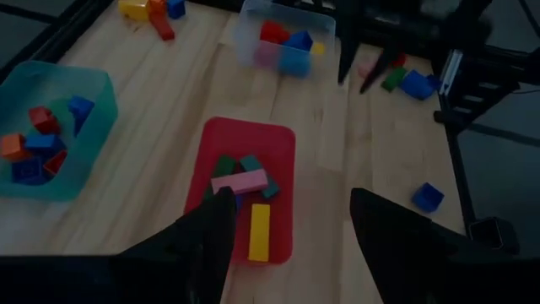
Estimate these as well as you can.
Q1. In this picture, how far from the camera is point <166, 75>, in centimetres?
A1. 49.5 centimetres.

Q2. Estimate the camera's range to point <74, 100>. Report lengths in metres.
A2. Point <74, 100> sits about 0.398 metres away.

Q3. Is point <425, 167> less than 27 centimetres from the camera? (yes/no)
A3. no

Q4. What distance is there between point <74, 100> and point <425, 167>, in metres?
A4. That's roughly 0.570 metres.

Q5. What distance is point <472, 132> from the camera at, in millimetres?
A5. 1746 millimetres, roughly.

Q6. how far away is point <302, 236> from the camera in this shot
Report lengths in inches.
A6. About 14.9 inches from the camera.

